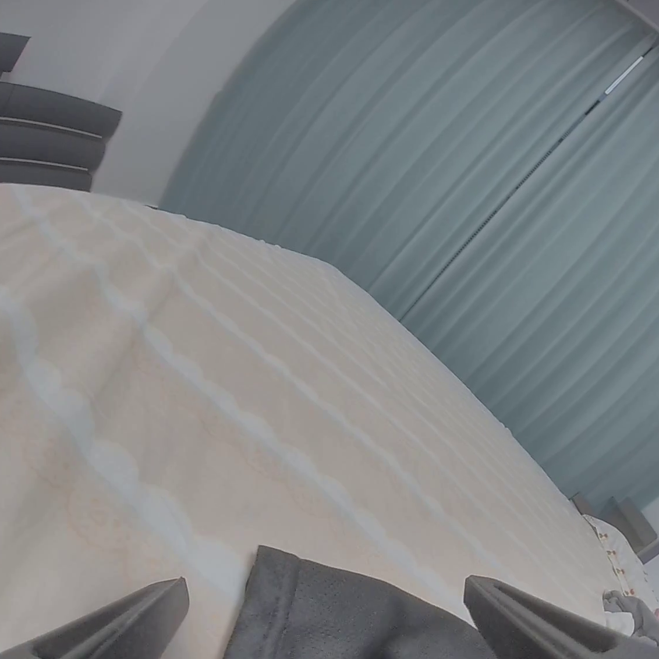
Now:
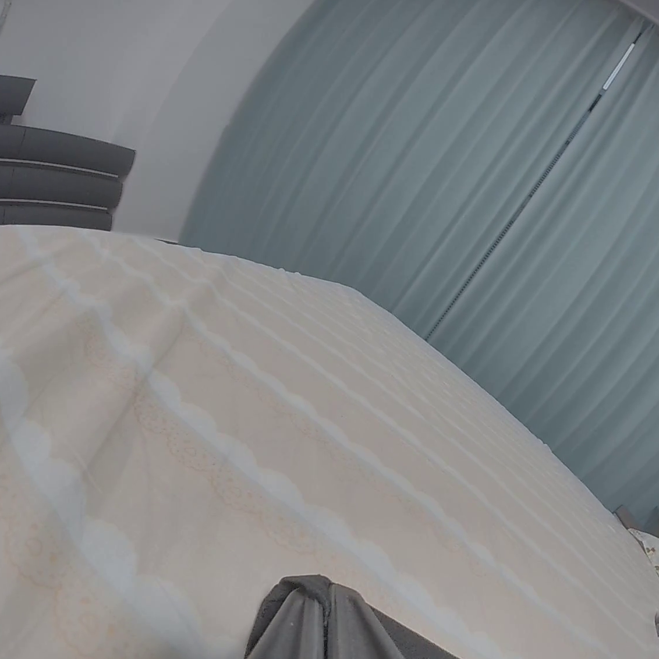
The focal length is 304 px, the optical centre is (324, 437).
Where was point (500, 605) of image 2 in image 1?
[448, 548]
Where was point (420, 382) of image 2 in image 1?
[389, 356]
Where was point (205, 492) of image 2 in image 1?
[194, 424]
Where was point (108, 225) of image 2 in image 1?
[88, 186]
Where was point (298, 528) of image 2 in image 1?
[272, 460]
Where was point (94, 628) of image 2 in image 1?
[101, 523]
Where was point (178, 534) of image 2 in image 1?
[172, 455]
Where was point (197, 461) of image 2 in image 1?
[187, 400]
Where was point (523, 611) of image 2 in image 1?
[470, 557]
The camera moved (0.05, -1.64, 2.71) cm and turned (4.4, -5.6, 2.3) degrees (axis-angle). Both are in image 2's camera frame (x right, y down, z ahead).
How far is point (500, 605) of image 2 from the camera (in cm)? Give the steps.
Same point in image 1: (448, 548)
Lens distortion: too large to triangulate
Estimated depth ≈ 16.8 cm
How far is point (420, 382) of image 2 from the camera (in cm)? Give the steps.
Same point in image 1: (389, 356)
Lens distortion: small
Corrected for the turn = (389, 356) rotated by (-4.4, 5.6, -2.3) degrees = (416, 376)
Disparity in y = 376 - 382 = -6 px, too small to triangulate
Estimated depth ≈ 49.5 cm
